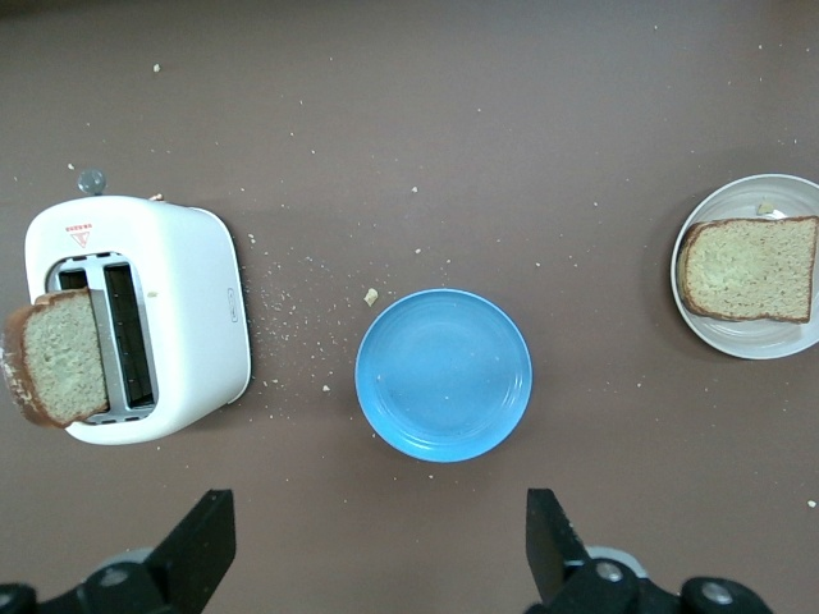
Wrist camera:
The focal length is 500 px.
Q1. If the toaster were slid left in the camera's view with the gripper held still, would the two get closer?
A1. no

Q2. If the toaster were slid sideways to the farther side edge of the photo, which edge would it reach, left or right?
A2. right

